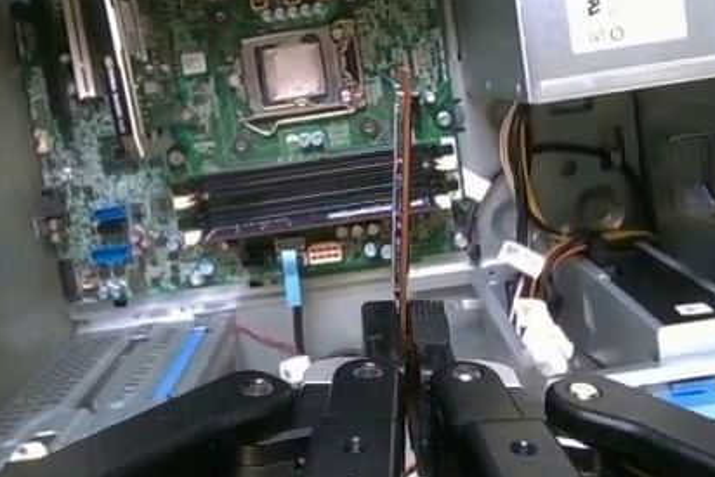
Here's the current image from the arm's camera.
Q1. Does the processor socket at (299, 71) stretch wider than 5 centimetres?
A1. Yes.

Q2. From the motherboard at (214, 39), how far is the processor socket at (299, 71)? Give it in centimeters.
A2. About 5.3 centimetres, straight-line.

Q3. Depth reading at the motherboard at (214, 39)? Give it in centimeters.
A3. It's 39.5 centimetres away.

